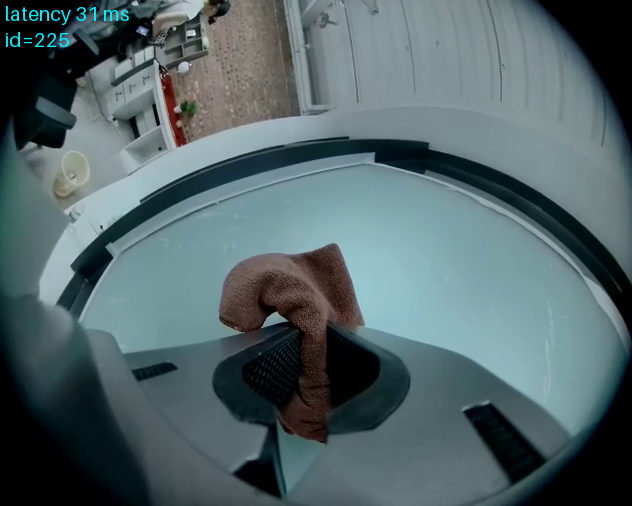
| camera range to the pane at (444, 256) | 165 millimeters. |
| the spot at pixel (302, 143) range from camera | 515 millimeters. |
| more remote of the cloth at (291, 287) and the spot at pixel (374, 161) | The spot at pixel (374, 161). |
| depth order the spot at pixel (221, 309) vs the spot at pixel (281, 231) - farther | The spot at pixel (281, 231). |
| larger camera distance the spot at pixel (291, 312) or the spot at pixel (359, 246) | The spot at pixel (359, 246). |
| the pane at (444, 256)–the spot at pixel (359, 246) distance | 120 millimeters. |
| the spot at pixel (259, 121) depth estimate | 1659 millimeters. |
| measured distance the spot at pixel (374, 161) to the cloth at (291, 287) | 752 millimeters. |
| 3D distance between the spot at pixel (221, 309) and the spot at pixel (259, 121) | 2554 millimeters. |
